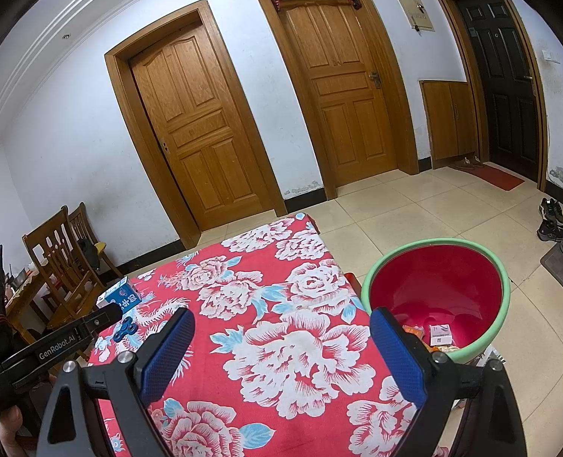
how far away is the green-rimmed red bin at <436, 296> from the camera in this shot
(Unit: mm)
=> ~405 millimeters.
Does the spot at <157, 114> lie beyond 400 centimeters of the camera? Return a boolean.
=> False
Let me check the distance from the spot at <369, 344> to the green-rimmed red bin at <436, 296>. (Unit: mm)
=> ~303 millimeters.
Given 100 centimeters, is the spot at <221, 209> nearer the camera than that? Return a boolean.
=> False
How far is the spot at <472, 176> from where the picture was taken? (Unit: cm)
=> ~154.5 centimeters.
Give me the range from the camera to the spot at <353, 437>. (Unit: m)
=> ~0.136 meters.
